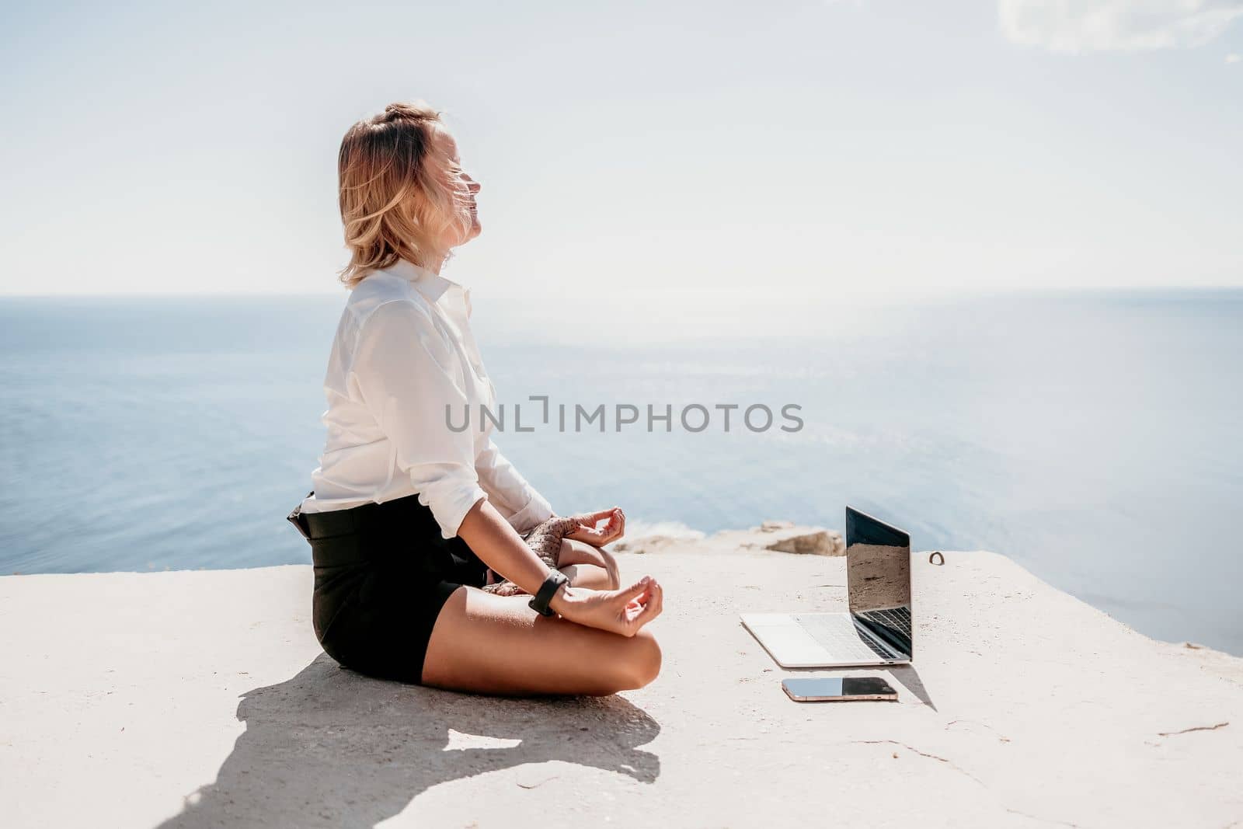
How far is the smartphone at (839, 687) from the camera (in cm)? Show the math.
Opposite edges: (782, 690), (894, 688)
Actual size parallel to the image plane ≈ 31.2 cm
Size in the image = sqrt((894 - 782)^2 + (690 - 688)^2) = 112 px
Focal length ≈ 860 px
Depth = focal length * actual size / size in the image = 860 * 31.2 / 112 = 239.6 cm
